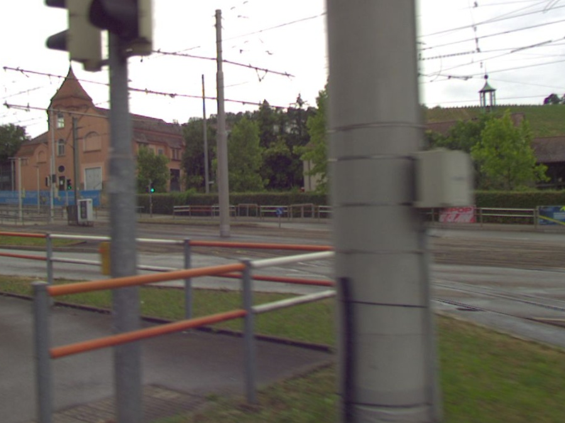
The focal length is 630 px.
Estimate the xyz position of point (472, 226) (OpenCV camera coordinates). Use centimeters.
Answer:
(1016, 77, 3568)

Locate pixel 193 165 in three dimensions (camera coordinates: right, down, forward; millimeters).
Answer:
(-10226, -5099, 70399)

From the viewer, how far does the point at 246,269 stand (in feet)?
46.5

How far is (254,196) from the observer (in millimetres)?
48822

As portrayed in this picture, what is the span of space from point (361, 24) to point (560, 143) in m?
64.3

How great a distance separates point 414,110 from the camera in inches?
133

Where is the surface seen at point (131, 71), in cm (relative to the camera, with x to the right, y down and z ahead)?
(-90, -81, 364)

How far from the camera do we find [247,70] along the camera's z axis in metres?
26.9

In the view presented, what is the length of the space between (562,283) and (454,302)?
3065 millimetres

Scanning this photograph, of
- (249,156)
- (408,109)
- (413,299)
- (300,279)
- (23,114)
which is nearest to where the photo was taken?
(408,109)

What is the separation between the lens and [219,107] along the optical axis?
83.2 feet

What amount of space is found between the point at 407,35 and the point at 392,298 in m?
6.99

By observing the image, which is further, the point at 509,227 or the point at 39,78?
the point at 509,227

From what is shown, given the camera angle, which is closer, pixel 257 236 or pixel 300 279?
pixel 300 279

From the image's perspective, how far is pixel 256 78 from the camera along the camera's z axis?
2743 centimetres

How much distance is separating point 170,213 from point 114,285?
46298 mm

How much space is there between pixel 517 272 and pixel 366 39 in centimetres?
1125

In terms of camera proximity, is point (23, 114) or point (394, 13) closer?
point (394, 13)

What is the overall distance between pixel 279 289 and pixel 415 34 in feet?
25.9

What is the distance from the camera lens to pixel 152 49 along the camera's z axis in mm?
3465

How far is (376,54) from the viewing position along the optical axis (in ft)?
10.8

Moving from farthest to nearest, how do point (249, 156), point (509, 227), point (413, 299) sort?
1. point (249, 156)
2. point (509, 227)
3. point (413, 299)

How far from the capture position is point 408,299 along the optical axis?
982 cm
